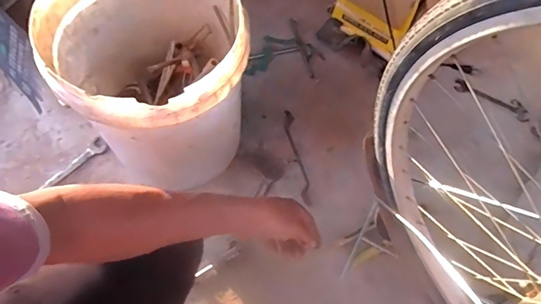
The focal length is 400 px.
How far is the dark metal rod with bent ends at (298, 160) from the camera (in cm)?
88.2
